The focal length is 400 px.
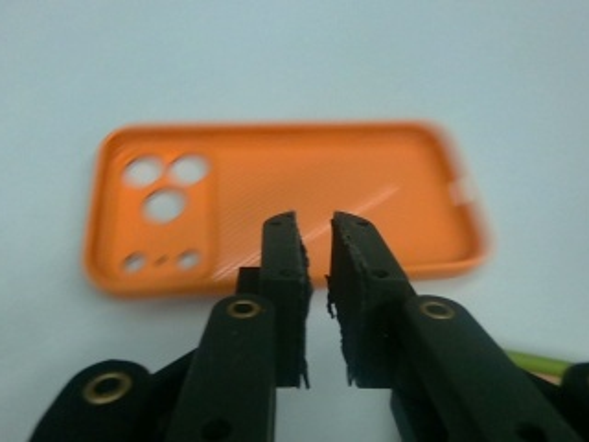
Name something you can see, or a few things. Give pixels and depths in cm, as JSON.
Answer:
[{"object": "orange case", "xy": [286, 197], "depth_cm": 16.3}]

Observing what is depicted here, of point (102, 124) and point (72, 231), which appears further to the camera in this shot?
point (102, 124)

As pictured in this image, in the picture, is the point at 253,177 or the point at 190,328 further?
the point at 253,177

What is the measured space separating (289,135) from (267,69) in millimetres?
45

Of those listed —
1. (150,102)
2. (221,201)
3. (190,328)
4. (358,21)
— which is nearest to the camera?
(190,328)

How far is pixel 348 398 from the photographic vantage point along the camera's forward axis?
5.10 inches

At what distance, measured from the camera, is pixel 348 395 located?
0.13 meters

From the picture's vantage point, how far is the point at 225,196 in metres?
0.16

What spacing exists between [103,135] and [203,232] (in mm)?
69

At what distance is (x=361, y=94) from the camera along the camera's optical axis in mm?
195

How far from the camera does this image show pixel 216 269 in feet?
0.48

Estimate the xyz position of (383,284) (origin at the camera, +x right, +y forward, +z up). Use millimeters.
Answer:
(17, 76, -12)

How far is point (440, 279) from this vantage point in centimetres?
15.1

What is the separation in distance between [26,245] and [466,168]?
7.19 inches

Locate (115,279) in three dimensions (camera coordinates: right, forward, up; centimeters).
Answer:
(-6.5, 14.2, -2.1)

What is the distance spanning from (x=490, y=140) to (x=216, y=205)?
0.417 ft

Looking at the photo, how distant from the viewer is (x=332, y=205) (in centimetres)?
16.3

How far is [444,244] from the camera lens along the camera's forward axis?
0.514 feet
